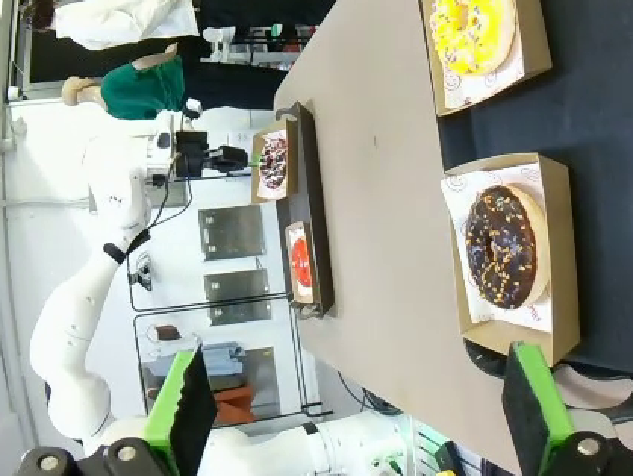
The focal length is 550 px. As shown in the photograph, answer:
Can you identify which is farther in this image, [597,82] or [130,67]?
[130,67]

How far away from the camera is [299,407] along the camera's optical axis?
4666mm

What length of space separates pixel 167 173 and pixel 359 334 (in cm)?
45.6

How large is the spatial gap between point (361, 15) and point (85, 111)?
433.9cm

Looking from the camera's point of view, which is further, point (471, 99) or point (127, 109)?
point (127, 109)

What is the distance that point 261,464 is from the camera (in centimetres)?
98.1

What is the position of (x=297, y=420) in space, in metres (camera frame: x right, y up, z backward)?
(-0.176, -1.604, -4.662)

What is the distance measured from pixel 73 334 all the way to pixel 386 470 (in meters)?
0.664

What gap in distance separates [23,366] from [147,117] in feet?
8.150

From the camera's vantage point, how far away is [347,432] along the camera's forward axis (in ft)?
3.465

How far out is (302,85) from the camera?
100.3 cm

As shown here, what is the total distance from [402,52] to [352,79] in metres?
0.167

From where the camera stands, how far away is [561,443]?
9.4 cm

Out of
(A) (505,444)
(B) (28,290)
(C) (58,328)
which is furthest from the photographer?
(B) (28,290)

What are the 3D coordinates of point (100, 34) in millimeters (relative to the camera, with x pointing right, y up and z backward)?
(-999, 916, -2269)

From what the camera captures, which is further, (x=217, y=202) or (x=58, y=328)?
(x=217, y=202)

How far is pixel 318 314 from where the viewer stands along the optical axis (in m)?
0.958

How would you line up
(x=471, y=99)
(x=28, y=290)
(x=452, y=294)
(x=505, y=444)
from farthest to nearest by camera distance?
(x=28, y=290) > (x=452, y=294) > (x=505, y=444) > (x=471, y=99)

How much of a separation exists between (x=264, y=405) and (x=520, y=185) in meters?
4.526

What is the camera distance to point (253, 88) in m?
3.059

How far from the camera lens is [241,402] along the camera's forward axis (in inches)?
172.51

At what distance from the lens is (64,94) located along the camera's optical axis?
3043mm

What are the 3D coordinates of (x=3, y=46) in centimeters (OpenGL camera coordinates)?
(-273.2, 160.9, -403.1)
